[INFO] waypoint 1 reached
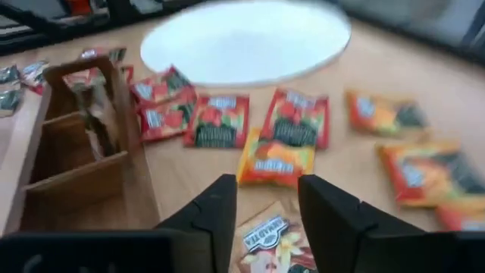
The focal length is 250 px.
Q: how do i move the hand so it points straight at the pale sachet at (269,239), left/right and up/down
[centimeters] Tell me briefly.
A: Just 0.8 cm right and 7.1 cm down.
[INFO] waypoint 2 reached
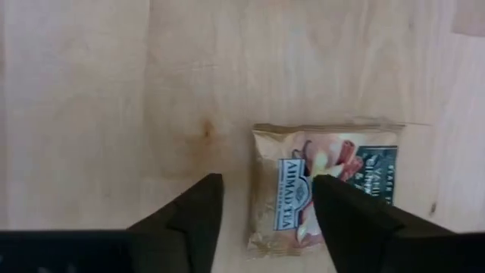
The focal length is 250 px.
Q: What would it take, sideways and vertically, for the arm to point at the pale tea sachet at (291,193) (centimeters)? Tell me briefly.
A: About 1.0 cm right and 0.4 cm down.
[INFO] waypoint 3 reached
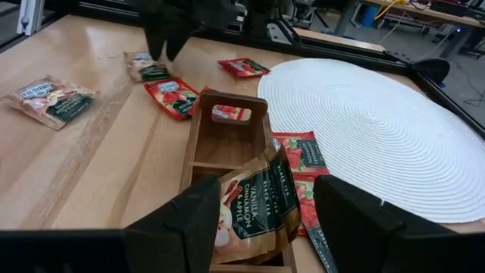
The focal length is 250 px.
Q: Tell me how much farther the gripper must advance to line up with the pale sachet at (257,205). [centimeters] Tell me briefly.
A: 3.5 cm in the pointing direction.
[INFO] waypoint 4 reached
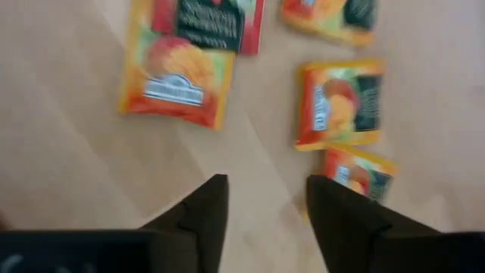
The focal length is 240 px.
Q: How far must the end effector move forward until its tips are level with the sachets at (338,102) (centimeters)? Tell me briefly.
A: About 8.2 cm, forward only.
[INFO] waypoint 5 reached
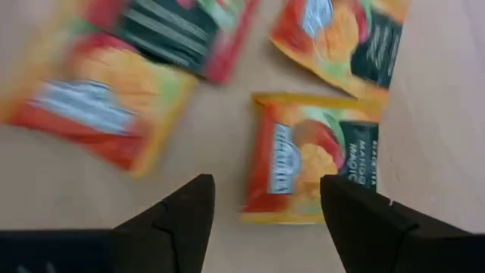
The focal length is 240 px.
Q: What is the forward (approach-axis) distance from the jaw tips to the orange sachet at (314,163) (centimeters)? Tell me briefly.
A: The orange sachet at (314,163): 1.0 cm.
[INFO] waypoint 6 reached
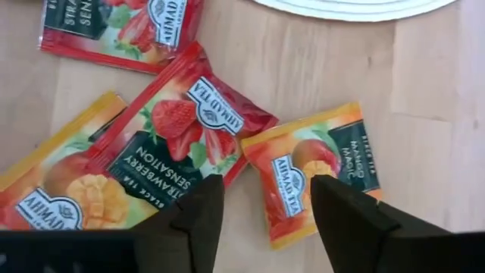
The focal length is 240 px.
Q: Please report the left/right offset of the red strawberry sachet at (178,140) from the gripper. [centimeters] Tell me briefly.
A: 4.3 cm left, roughly.
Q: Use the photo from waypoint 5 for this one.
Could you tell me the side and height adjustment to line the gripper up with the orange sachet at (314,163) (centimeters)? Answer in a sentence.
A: Jog 2.3 cm right and 0.3 cm up.
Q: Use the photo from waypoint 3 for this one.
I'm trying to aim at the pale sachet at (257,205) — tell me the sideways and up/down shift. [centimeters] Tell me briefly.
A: Just 0.2 cm left and 3.9 cm down.
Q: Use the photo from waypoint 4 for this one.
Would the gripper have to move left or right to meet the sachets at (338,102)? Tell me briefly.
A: Right for the sachets at (338,102).
